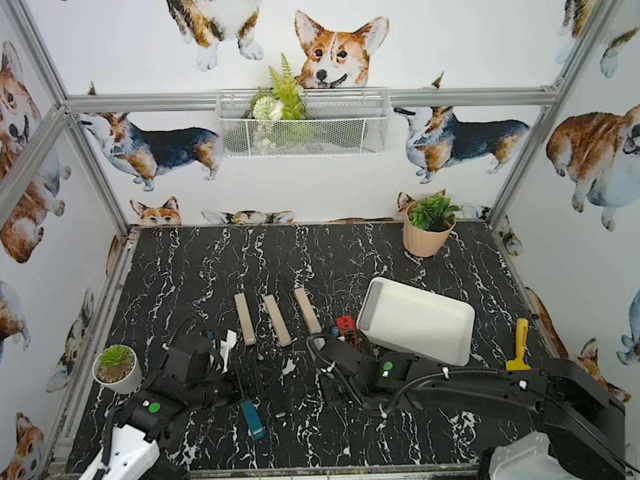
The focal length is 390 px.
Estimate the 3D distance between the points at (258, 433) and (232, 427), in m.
0.064
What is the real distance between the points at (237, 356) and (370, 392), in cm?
42.3
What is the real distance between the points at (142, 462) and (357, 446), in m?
0.472
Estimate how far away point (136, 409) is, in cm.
55.5
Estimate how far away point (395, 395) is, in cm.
57.0
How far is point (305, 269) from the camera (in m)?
1.127
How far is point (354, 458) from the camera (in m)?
0.810
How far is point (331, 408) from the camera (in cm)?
87.2
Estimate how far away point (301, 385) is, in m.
0.905
